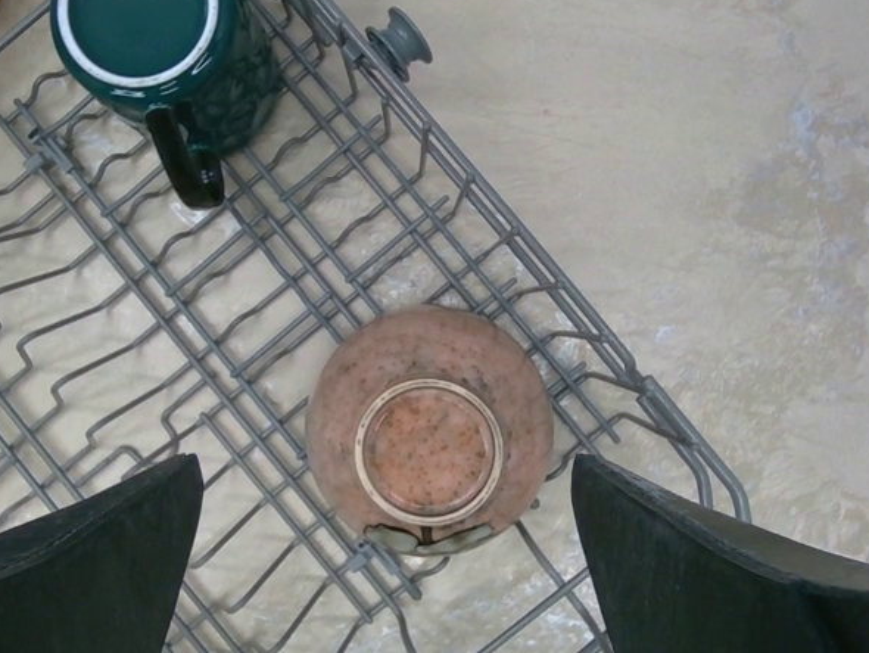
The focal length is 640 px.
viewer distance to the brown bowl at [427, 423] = 28.5 centimeters
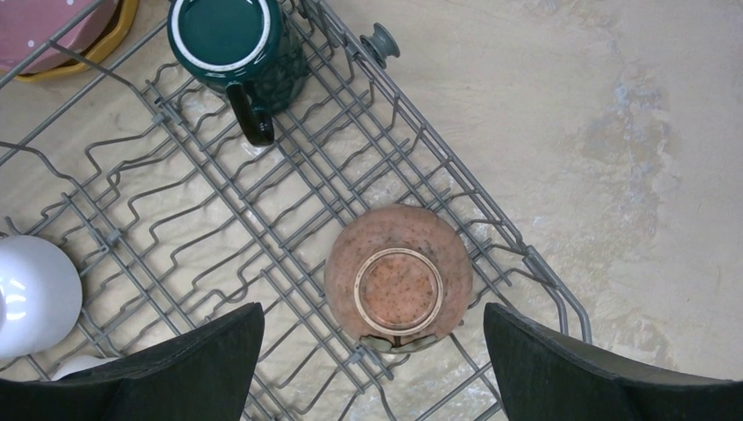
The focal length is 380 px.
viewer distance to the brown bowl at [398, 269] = 28.3 centimeters
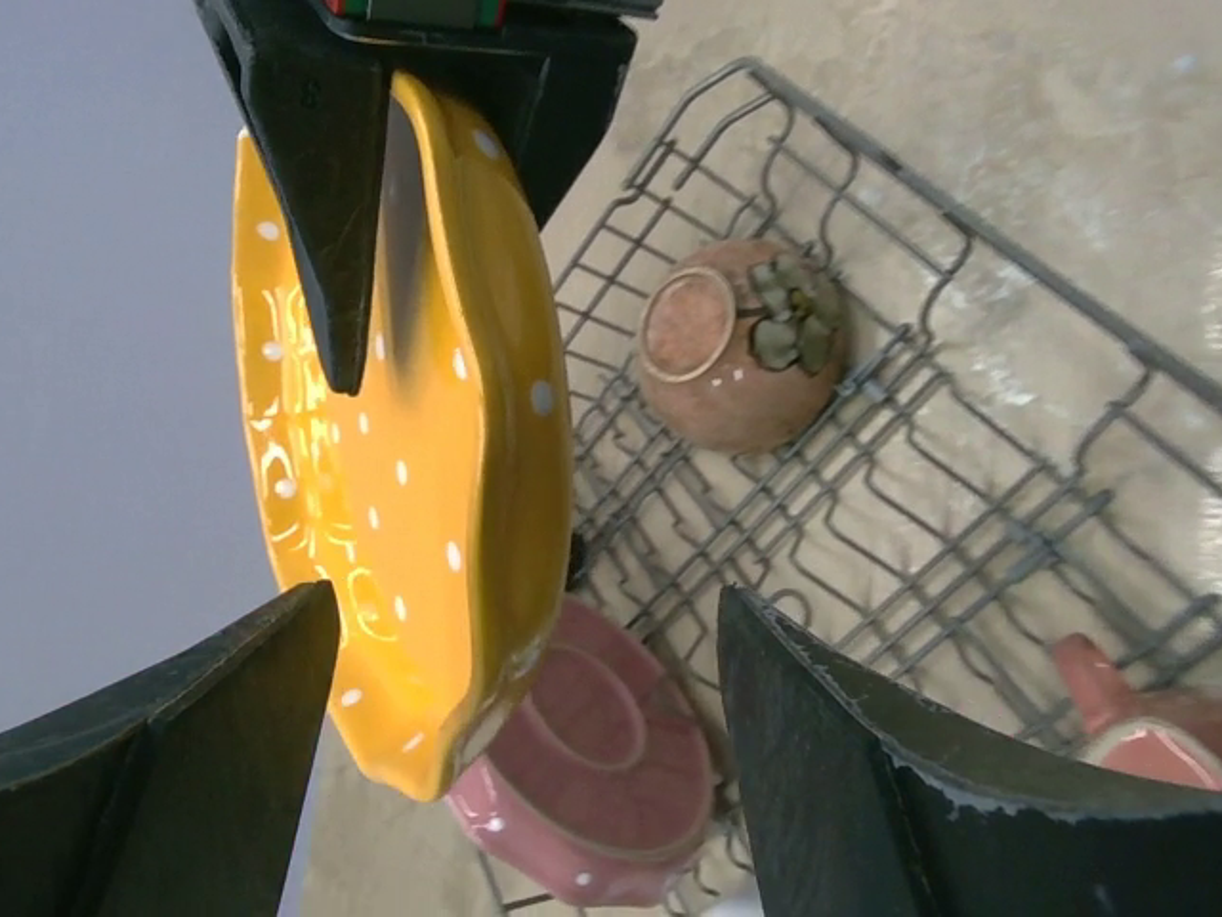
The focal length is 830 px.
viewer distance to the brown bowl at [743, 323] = 43.9 centimeters
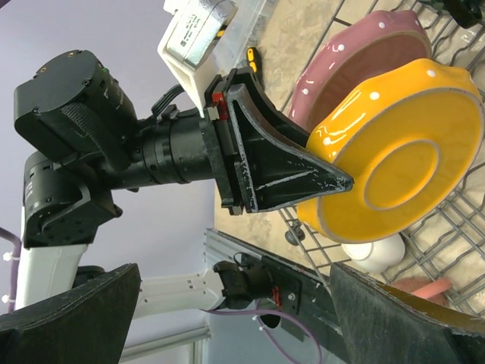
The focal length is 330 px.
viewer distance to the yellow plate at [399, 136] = 26.4 centimeters
